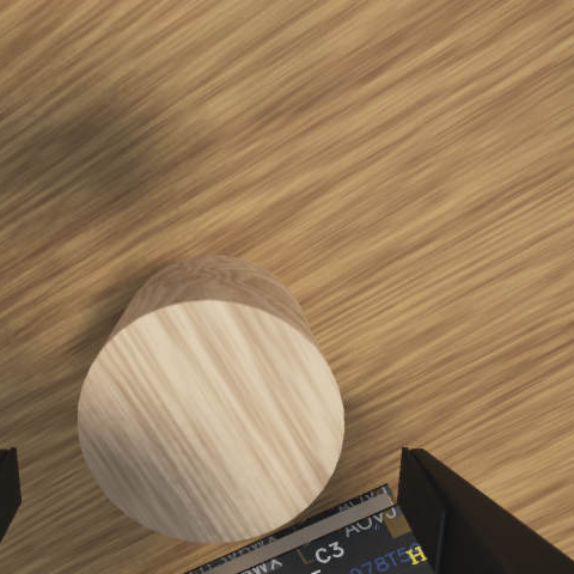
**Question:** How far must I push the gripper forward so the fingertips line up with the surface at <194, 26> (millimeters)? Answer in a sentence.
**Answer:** For the fingertips to be even with the surface at <194, 26>, the arm must advance 40 mm.

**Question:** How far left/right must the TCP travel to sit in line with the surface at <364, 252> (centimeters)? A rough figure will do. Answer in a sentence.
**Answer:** The lateral shift required before the jaws line up with the surface at <364, 252> is 4 cm to the right.

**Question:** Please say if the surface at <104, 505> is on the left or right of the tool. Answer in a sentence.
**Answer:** For alignment with the surface at <104, 505>, the direction of travel is left.

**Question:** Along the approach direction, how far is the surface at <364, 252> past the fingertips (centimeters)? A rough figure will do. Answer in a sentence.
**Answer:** The fingertips would draw even with the surface at <364, 252> after a forward move of 4 cm.

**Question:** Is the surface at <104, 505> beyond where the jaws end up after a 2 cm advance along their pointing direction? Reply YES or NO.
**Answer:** YES.

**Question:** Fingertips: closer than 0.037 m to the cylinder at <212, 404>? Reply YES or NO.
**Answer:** YES.

